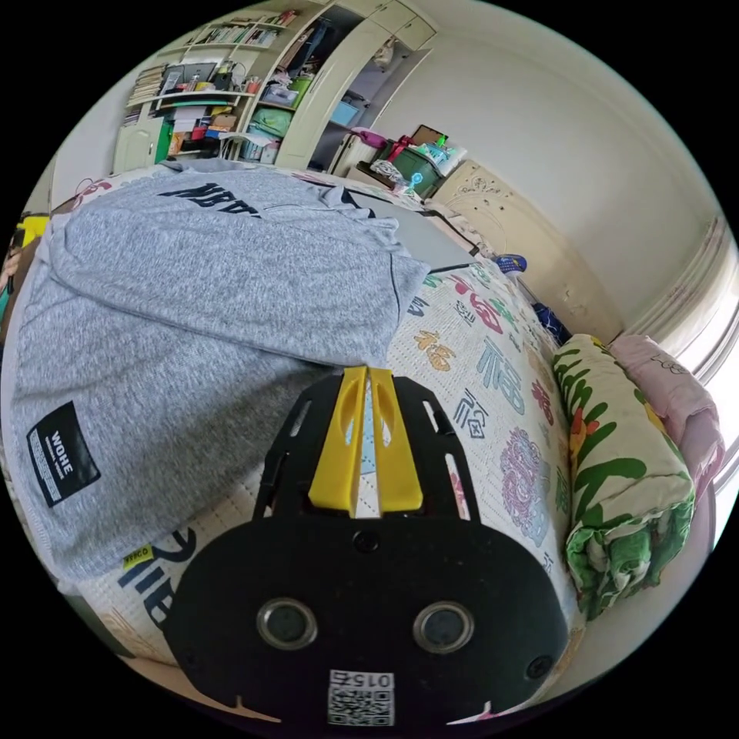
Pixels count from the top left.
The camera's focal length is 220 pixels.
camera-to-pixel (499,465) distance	37.0cm
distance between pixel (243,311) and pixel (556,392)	131.9cm
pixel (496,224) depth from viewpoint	202.8cm
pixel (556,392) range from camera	87.7cm
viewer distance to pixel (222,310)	25.3cm
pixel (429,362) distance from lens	41.4cm
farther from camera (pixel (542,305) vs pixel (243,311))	pixel (542,305)
